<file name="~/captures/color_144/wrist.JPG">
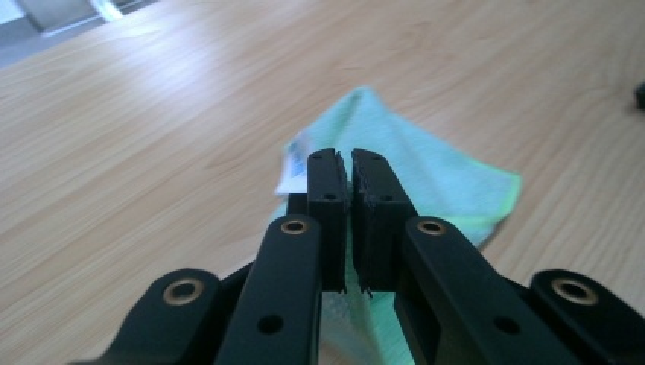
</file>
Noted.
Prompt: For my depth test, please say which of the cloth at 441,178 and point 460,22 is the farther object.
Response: point 460,22

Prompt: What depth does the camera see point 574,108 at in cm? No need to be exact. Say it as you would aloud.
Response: twenty-seven centimetres

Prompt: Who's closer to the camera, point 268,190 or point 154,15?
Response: point 268,190

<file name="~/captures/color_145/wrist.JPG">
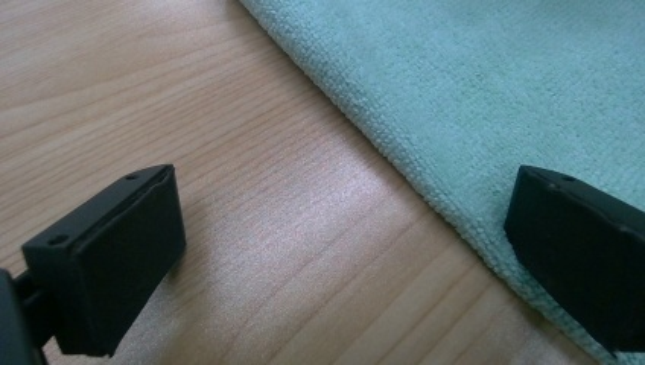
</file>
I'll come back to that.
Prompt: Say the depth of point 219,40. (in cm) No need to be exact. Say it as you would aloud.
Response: thirteen centimetres

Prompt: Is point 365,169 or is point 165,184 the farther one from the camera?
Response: point 365,169

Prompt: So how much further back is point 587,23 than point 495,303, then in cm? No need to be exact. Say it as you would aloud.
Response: three centimetres

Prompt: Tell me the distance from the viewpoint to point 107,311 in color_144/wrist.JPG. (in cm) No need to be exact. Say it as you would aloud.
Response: eighteen centimetres

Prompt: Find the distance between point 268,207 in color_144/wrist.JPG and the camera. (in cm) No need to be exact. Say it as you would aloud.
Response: twenty-two centimetres

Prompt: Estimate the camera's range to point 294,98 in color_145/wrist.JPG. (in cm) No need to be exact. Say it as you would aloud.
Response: twelve centimetres

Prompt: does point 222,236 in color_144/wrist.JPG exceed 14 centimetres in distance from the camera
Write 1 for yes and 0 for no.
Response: 1

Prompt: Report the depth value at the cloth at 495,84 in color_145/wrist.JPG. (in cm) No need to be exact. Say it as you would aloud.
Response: eleven centimetres

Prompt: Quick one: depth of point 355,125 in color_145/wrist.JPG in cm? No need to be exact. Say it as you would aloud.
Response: eleven centimetres

